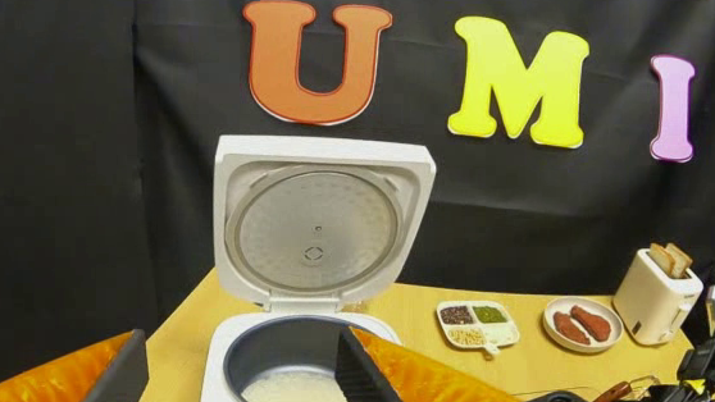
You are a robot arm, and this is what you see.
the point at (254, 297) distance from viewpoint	514 mm.
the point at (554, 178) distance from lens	923 mm.
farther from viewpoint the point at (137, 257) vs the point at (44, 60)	The point at (137, 257).
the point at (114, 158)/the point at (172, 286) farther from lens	The point at (172, 286).
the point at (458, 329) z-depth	735 mm.
